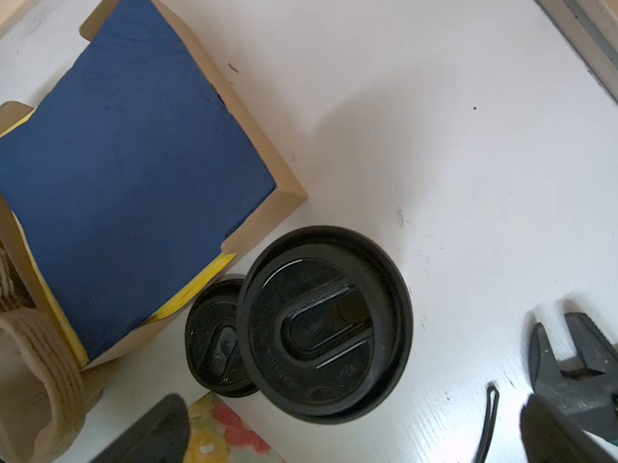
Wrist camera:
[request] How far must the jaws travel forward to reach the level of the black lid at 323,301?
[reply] 64 millimetres
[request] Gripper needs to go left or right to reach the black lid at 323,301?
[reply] left
